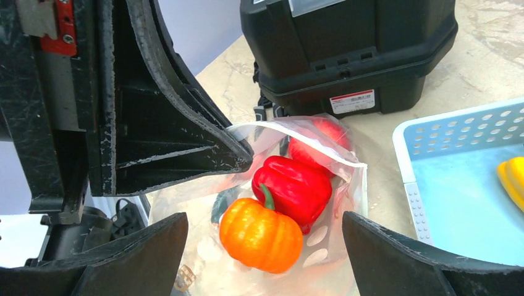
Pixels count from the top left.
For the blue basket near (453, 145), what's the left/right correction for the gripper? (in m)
Right 0.216 m

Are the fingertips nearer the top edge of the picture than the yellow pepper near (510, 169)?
No

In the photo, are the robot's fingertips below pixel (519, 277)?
No

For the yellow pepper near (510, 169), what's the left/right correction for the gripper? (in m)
Right 0.230 m

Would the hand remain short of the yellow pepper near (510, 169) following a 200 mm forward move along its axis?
No

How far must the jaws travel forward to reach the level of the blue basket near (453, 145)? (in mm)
About 140 mm

